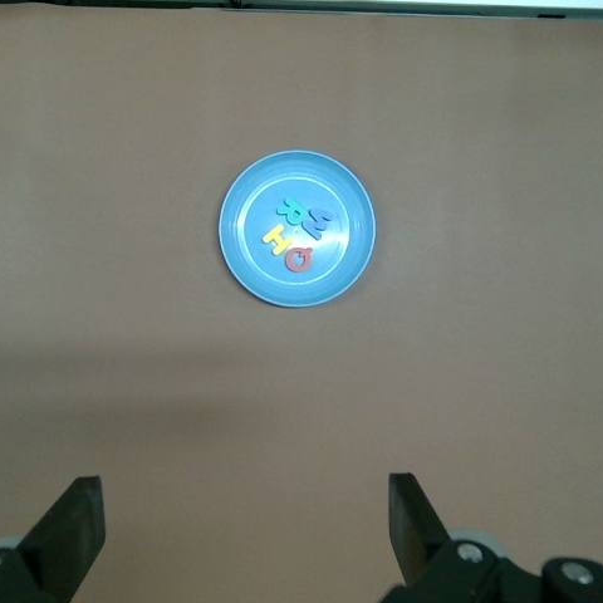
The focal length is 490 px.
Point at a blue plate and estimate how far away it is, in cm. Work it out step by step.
Location: (250, 245)
Endpoints: (297, 151), (297, 307)
Span in pixels = 307 - 151 = 156 px
Physical span ≈ 19.7 cm
Depth = focal length * physical span / span in pixels = 490 * 19.7 / 156 = 61.9 cm
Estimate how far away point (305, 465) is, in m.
0.64
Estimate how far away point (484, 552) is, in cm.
10.2
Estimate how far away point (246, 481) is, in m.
0.64
